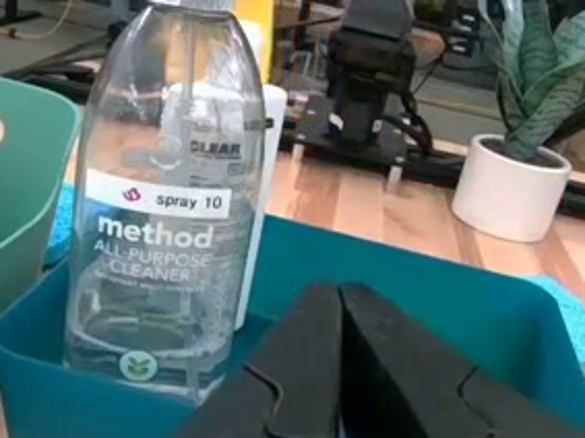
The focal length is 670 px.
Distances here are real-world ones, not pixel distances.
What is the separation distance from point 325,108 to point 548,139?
0.831ft

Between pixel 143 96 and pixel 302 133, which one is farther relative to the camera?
pixel 302 133

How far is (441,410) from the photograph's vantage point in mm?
65

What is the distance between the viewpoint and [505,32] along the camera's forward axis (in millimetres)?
627

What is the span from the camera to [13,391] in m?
0.259

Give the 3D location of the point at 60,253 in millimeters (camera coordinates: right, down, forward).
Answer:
(-154, 22, 442)

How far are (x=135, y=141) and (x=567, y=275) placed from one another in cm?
46.3

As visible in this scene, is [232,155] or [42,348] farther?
[42,348]

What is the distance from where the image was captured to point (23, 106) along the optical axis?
37.9 cm

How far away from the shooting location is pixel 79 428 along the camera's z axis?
26.4cm

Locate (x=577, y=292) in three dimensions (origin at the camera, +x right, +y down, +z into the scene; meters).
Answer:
(0.238, 0.061, 0.564)

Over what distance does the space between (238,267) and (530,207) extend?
16.61 inches

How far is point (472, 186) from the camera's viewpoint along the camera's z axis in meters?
0.649

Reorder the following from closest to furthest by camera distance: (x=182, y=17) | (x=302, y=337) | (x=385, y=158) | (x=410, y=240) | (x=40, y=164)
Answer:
(x=302, y=337)
(x=182, y=17)
(x=40, y=164)
(x=410, y=240)
(x=385, y=158)

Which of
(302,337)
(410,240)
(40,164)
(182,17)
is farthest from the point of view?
(410,240)

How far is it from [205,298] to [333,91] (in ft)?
1.605

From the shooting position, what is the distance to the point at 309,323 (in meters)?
0.086

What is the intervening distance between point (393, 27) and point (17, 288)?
1.545 feet

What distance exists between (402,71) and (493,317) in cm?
36.2

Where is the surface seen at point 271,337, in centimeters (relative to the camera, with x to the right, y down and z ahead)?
(-0.3, 1.4, 8.2)

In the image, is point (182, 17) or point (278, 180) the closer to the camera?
point (182, 17)

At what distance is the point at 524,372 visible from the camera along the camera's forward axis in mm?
393

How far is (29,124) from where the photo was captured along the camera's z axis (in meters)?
0.379
